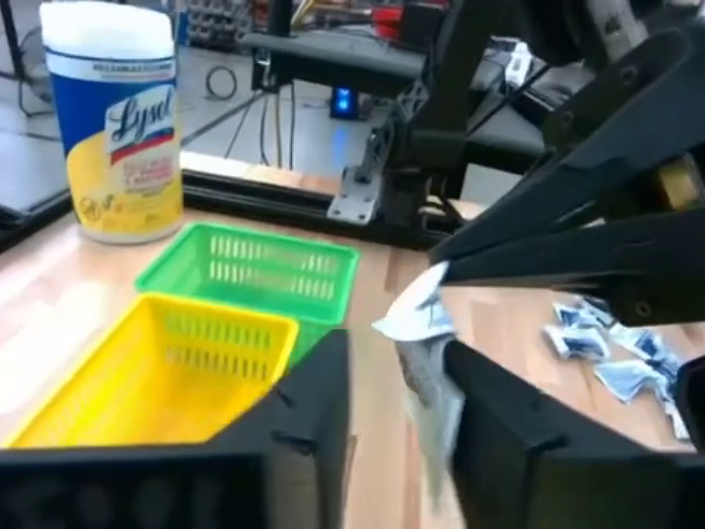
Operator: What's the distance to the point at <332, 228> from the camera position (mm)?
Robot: 561 millimetres
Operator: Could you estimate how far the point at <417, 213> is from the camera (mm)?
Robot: 553 millimetres
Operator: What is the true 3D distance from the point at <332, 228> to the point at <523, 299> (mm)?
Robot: 226 millimetres
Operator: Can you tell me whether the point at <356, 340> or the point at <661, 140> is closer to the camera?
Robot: The point at <661, 140>
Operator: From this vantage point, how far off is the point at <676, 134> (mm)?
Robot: 113 millimetres
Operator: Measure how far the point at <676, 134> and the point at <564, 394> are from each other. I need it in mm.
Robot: 313 millimetres
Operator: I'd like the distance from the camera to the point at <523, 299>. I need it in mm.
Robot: 495 millimetres
